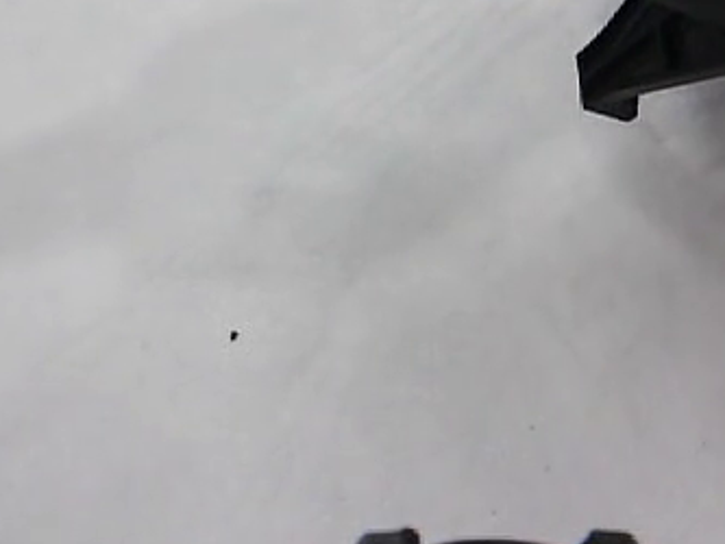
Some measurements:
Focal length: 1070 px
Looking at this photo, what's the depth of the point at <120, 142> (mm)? 431 millimetres or so.
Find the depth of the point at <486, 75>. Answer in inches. Around 15.0 inches.
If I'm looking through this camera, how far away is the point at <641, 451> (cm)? It's roughly 31.4 centimetres from the lens.
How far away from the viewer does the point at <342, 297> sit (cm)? About 37.1 centimetres.
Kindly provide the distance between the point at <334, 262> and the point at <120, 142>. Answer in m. roughly 0.110 metres
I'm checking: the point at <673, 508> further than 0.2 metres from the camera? yes
